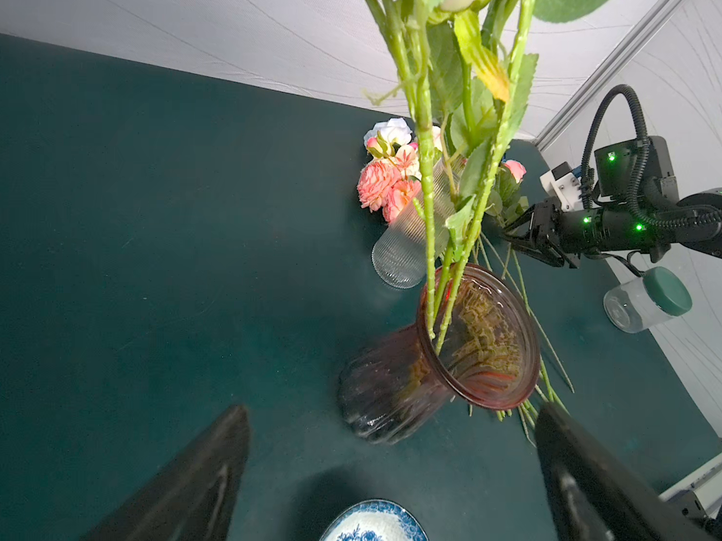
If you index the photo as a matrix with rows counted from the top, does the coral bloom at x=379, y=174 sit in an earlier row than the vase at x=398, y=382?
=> yes
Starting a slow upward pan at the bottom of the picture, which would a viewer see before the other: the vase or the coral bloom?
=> the vase
